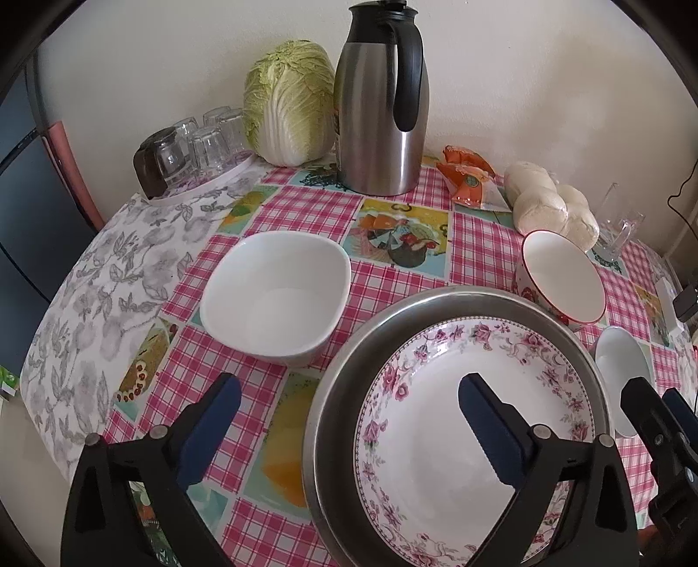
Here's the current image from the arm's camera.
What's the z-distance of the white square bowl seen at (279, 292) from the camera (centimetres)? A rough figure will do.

Approximately 26 centimetres.

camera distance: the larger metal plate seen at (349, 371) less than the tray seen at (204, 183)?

yes

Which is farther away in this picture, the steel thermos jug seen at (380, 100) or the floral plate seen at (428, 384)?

I'd go with the steel thermos jug.

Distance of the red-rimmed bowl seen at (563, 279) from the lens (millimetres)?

I'd say 233 millimetres.

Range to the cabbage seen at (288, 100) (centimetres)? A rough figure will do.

The depth is 28 centimetres.

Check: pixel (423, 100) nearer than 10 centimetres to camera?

no

